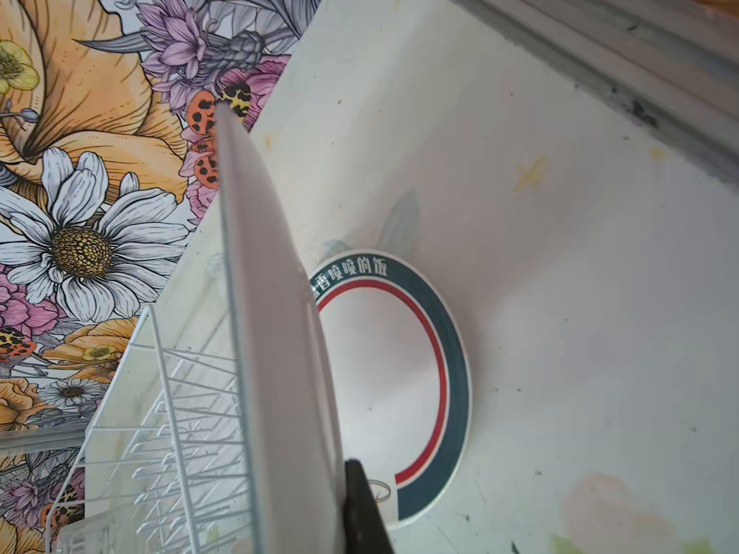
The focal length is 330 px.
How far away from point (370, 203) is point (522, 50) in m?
0.134

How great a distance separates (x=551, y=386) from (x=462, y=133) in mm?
161

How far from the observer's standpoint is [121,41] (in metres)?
0.326

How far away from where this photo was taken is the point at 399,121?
28.0cm

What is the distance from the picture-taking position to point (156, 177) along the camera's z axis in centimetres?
44.0

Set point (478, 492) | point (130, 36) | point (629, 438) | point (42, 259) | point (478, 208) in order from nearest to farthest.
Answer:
point (629, 438) → point (478, 492) → point (478, 208) → point (130, 36) → point (42, 259)

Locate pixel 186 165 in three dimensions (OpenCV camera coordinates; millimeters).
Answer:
(-266, -151, 452)

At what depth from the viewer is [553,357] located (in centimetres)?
18.9

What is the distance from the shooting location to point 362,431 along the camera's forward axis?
237 millimetres

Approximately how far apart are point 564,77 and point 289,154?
0.259 meters

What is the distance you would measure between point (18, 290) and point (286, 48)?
21.05 inches

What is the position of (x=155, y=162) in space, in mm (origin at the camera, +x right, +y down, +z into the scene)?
(-297, -148, 426)

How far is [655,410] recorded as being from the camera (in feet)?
0.538

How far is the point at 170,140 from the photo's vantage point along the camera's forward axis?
0.417 metres

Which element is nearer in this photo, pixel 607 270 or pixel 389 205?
pixel 607 270

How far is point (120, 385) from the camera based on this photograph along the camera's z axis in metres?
0.630

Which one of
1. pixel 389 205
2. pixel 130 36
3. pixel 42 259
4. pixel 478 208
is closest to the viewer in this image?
pixel 478 208

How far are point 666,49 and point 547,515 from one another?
0.251m

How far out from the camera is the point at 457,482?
20.7 centimetres

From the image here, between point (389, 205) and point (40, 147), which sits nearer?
point (389, 205)

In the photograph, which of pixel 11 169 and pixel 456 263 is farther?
pixel 11 169

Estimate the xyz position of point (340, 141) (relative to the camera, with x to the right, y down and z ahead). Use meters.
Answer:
(-0.030, -0.122, 0.321)

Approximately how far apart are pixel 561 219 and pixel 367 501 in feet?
0.591
